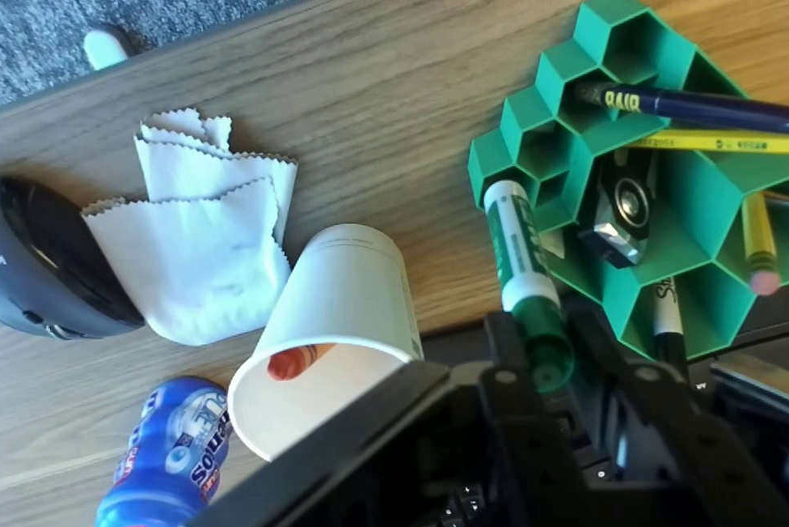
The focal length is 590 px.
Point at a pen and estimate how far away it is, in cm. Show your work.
Pixel: (518, 244)
Edges: (501, 293), (551, 279)
Size in pixels = sqrt((551 - 501)^2 + (293 - 279)^2) = 52 px
Physical size ≈ 1.6 cm
Distance = focal length * physical size / size in pixels = 590 * 1.6 / 52 = 18.2 cm
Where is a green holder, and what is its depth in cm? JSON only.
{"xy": [692, 201], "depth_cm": 24.1}
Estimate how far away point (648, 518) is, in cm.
8.8
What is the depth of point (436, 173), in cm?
29.7
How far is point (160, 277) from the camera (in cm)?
31.6
